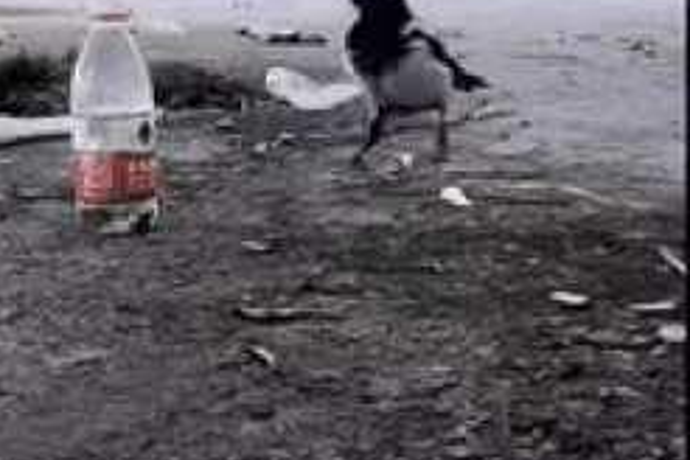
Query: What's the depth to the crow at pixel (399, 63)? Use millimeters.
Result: Somewhere near 2135 millimeters.
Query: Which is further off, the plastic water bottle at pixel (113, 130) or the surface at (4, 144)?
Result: Farther: the surface at (4, 144)
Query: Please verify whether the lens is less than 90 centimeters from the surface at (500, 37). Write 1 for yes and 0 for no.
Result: 0
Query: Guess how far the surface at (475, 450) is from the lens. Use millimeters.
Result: The camera is 1835 millimeters from the surface at (475, 450).
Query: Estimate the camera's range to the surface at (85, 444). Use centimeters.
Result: Looks like 190.8 centimeters.
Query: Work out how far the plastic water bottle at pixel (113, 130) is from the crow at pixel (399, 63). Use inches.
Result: Roughly 13.3 inches.
